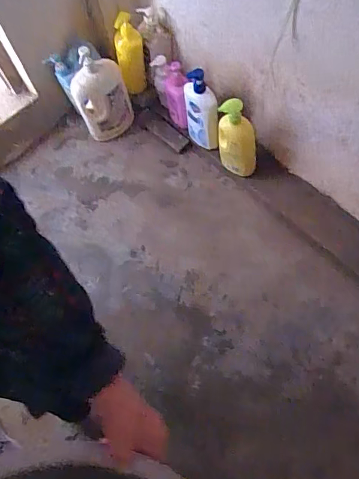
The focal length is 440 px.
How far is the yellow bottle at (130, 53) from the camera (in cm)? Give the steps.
Edges: (124, 11), (134, 96)
Actual size ~ 26.3 cm
Apparent size = sqrt((134 - 124)**2 + (96 - 11)**2) = 86 px
Distance from the camera = focal length * actual size / apparent size = 440 * 26.3 / 86 = 134.6 cm
